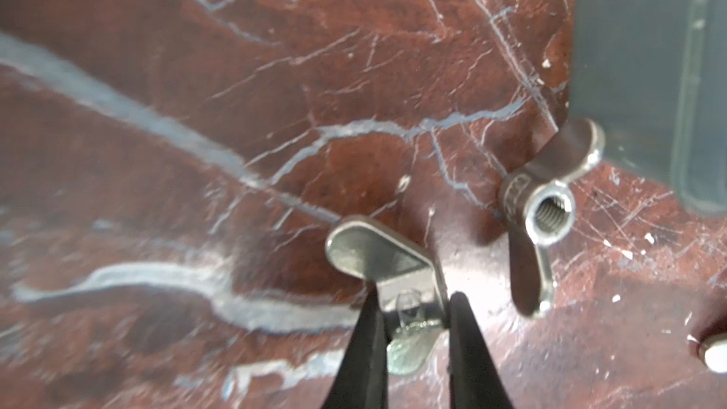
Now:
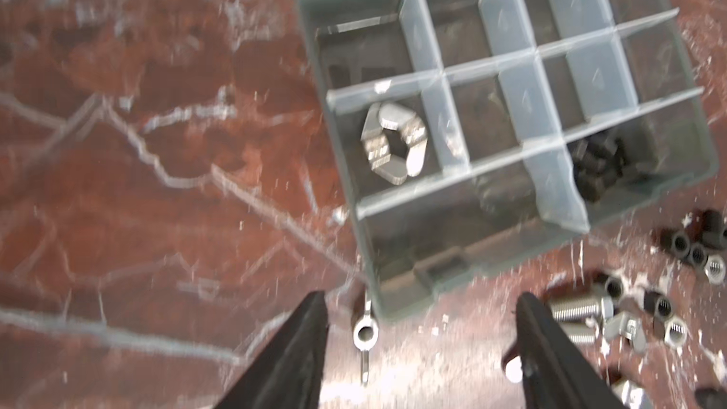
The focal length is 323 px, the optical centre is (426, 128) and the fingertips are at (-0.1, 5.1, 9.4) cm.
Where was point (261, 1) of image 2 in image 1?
out of view
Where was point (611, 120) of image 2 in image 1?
out of view
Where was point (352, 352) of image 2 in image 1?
[481, 240]
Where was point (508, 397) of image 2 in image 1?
[688, 388]
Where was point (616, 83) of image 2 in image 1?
out of view
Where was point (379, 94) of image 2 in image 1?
out of view
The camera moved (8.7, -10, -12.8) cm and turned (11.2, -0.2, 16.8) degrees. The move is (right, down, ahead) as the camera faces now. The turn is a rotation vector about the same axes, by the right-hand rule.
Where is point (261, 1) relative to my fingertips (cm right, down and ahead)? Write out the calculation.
Same point in image 1: out of view, so can't triangulate
Depth ≈ 24.1 cm
Right of the camera ≈ -12.3 cm
Down from the camera ≈ -8.9 cm
From the fingertips = (right, down, depth) − fingertips = (-12.3, -8.9, 24.1) − (-0.1, 5.1, 9.4) = (-12.2, -14.0, 14.7) cm
Between the fingers? no
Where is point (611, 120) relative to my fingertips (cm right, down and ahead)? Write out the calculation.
Same point in image 1: out of view, so can't triangulate
Depth ≈ 24.1 cm
Right of the camera = (x − centre x) × depth / focal length = (611 − 426) × 24.1 / 323 = 13.8 cm
Down from the camera = (y − centre y) × depth / focal length = (120 − 128) × 24.1 / 323 = -0.6 cm
From the fingertips = (right, down, depth) − fingertips = (13.8, -0.6, 24.1) − (-0.1, 5.1, 9.4) = (13.9, -5.7, 14.7) cm
Between the fingers? no
